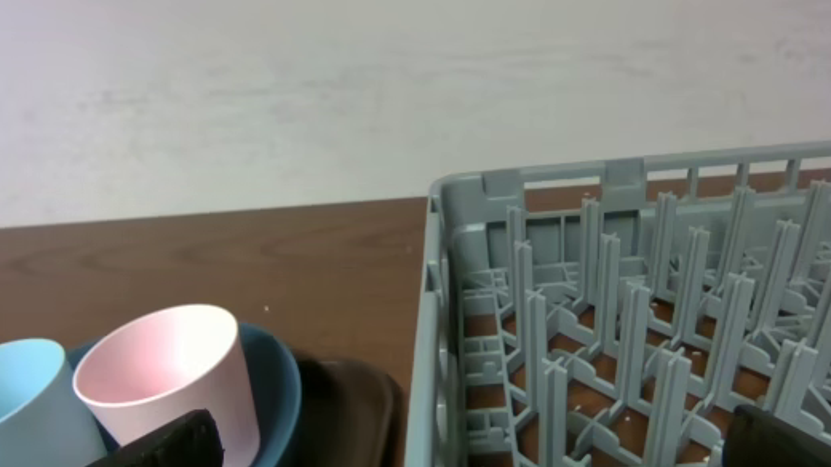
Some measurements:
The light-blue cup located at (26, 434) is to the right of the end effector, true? No
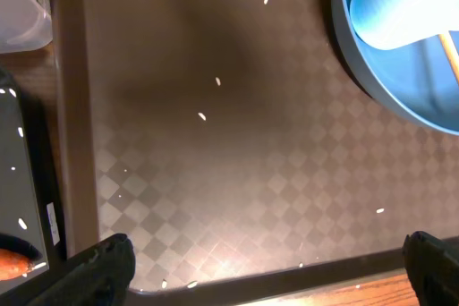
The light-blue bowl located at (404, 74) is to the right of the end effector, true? Yes
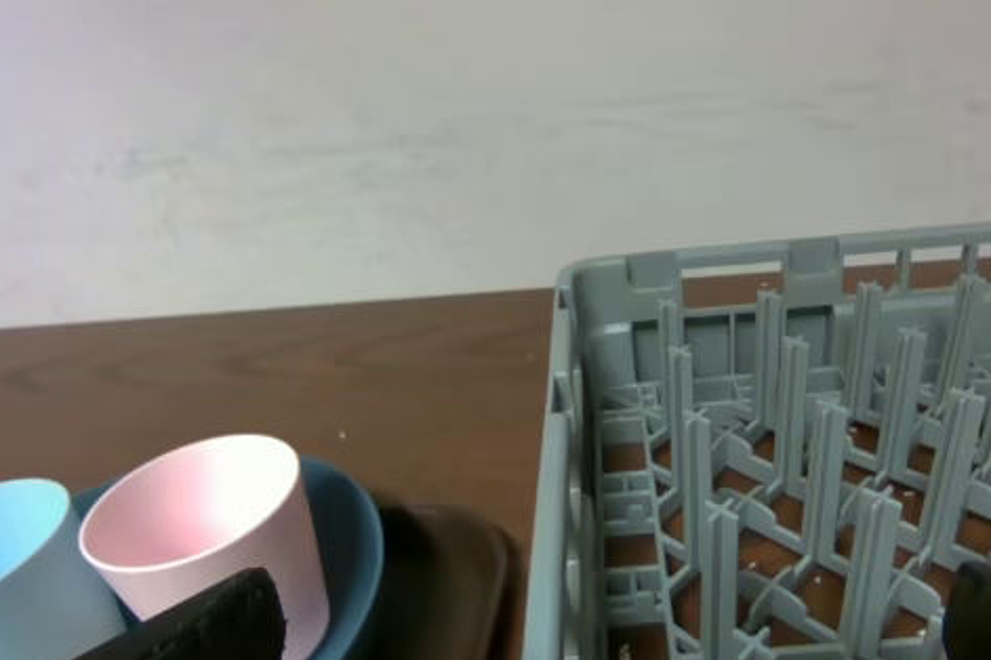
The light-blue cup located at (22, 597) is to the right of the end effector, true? No
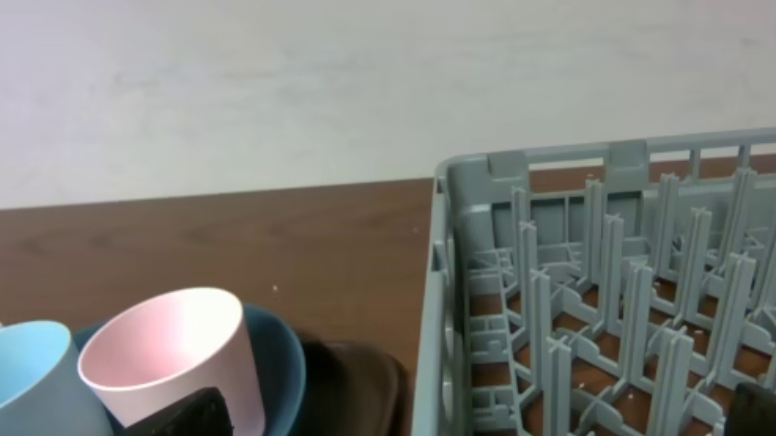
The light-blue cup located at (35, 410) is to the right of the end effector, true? No
